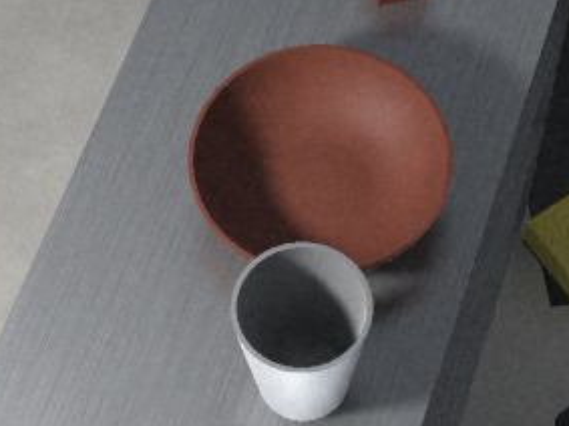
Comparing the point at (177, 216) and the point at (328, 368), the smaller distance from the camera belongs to the point at (328, 368).
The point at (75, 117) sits 68.2 in from the camera.
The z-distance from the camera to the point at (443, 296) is 41.8 in.
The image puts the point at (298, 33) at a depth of 45.1 in.
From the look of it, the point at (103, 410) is 40.7 in from the camera.
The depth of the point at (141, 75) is 44.6 in.
